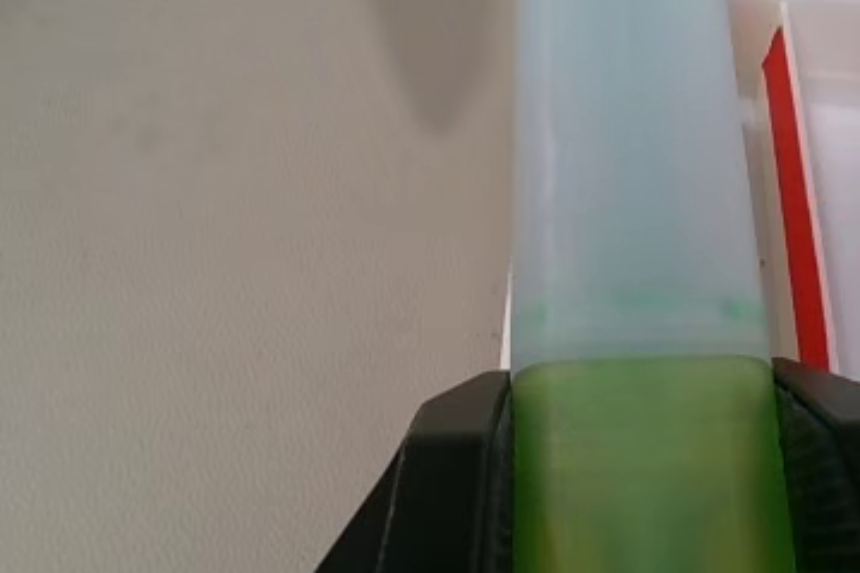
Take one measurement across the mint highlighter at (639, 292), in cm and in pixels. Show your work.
Actual size ≈ 2.5 cm
Endpoints: (513, 294), (759, 291)
Size in pixels = √((759 − 513)² + (294 − 291)²) = 246 px
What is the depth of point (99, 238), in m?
0.140
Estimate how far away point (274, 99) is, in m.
0.159
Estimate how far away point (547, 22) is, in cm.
11.2
